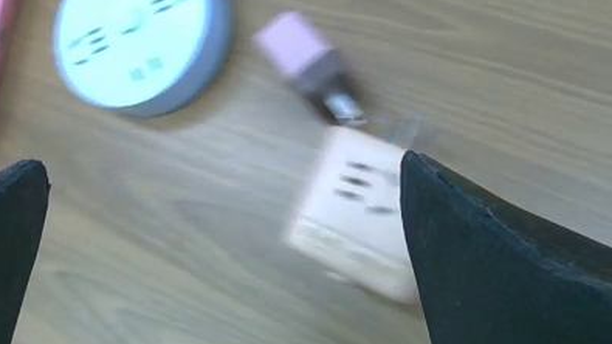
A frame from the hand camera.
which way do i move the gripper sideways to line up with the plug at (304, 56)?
right
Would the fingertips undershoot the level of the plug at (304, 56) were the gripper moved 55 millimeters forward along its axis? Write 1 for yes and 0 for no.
1
